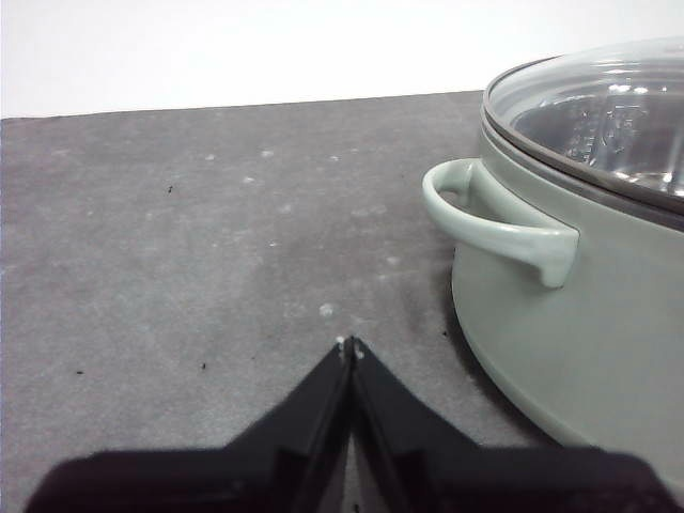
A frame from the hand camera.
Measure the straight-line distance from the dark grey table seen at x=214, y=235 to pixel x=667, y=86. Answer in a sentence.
The actual distance between the dark grey table seen at x=214, y=235 and pixel x=667, y=86 is close to 33.9 centimetres.
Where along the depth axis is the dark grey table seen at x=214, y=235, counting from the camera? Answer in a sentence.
In camera coordinates, the dark grey table seen at x=214, y=235 has a depth of 40.8 centimetres.
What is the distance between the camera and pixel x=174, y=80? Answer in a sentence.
In this image, the depth of pixel x=174, y=80 is roughly 68.9 centimetres.
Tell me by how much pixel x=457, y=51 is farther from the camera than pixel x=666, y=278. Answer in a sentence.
Pixel x=457, y=51 is farther from the camera than pixel x=666, y=278 by 55.7 centimetres.
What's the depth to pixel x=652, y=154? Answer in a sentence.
The z-distance from the camera to pixel x=652, y=154 is 31.0 centimetres.
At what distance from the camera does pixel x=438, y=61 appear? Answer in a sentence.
From the viewpoint of this photo, pixel x=438, y=61 is 71.3 centimetres away.
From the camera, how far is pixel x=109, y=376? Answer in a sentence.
From the viewpoint of this photo, pixel x=109, y=376 is 28.1 centimetres away.
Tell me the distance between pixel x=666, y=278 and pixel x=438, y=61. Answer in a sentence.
Measured point to point, pixel x=666, y=278 and pixel x=438, y=61 are 63.4 centimetres apart.
